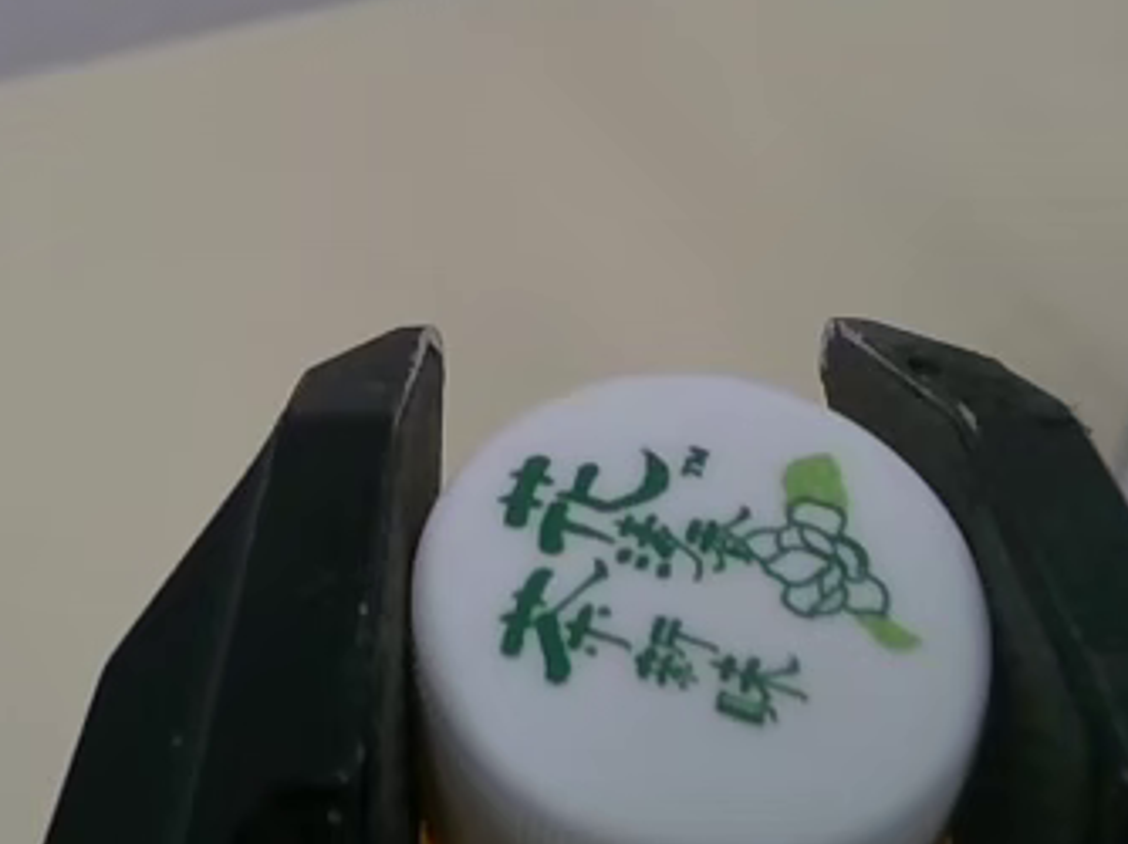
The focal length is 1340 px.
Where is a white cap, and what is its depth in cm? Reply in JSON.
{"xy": [700, 626], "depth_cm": 6.7}
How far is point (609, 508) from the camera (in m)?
0.073
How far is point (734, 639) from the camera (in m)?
0.066
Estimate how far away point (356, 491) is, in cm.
7.1
